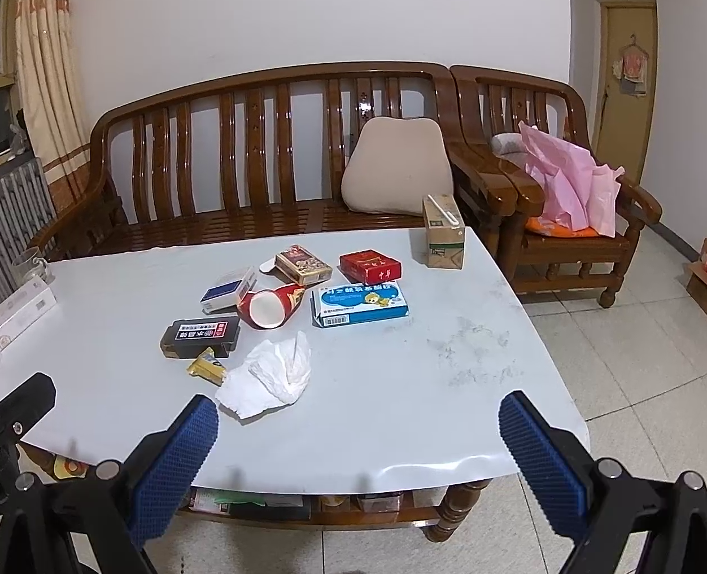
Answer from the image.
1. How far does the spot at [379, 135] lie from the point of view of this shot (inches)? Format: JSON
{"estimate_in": 47.9}
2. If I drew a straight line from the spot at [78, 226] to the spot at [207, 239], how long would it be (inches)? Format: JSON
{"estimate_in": 24.5}
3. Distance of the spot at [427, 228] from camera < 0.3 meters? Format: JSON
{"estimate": false}
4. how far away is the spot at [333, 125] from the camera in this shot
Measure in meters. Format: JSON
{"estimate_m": 1.308}
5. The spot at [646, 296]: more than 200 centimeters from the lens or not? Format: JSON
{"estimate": false}
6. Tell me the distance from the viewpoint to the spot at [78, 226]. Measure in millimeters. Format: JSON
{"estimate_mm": 1095}
